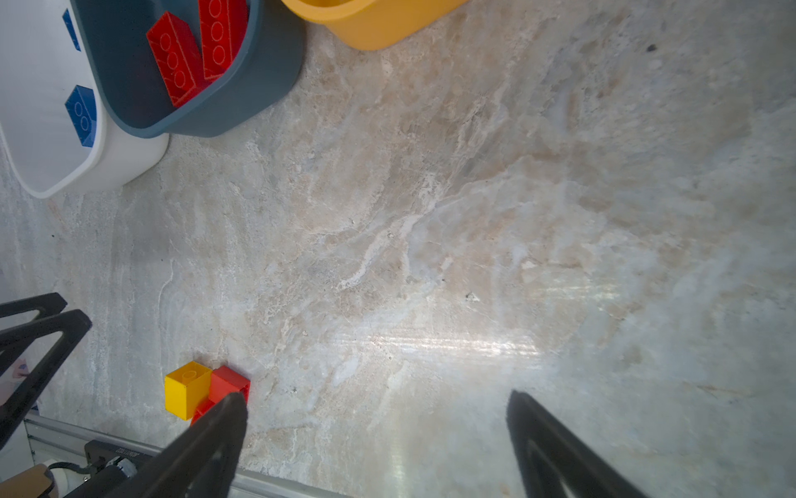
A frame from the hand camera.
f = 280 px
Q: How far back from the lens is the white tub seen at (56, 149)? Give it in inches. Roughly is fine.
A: Around 12 in
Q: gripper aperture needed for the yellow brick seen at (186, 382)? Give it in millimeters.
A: Around 45 mm
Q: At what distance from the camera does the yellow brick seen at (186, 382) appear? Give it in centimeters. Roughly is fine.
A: Around 29 cm
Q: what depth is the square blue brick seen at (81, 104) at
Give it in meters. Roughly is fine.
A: Around 0.29 m
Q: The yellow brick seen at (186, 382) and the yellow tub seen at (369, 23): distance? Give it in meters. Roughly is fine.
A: Around 0.34 m
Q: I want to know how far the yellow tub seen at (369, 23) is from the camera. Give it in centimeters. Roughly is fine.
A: Around 16 cm
